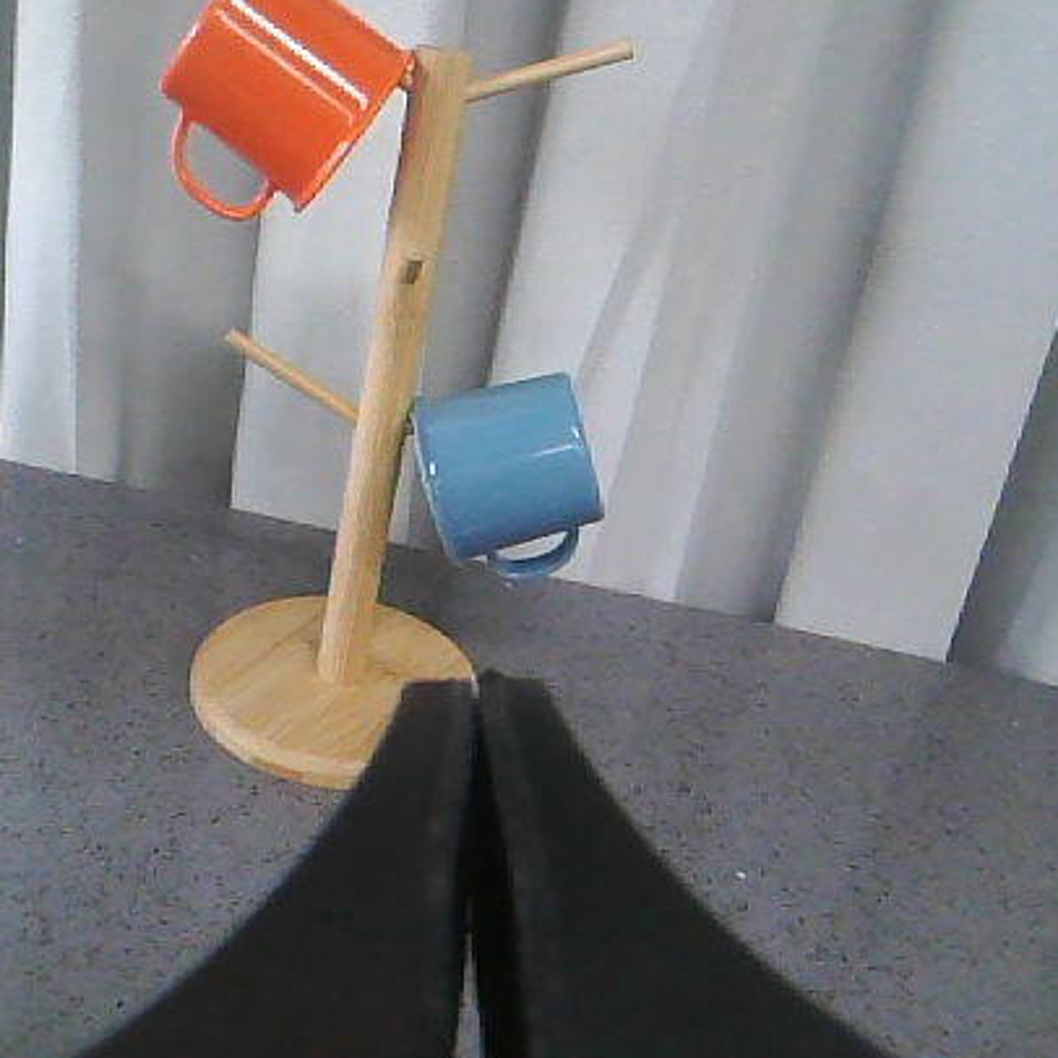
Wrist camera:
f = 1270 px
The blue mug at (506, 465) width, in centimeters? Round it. 7 centimeters
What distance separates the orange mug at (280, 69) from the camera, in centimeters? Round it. 45 centimeters
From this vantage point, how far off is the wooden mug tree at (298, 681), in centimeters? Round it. 56 centimeters
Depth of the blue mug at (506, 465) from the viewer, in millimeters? 509 millimeters
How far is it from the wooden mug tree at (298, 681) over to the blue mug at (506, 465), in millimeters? 143 millimeters
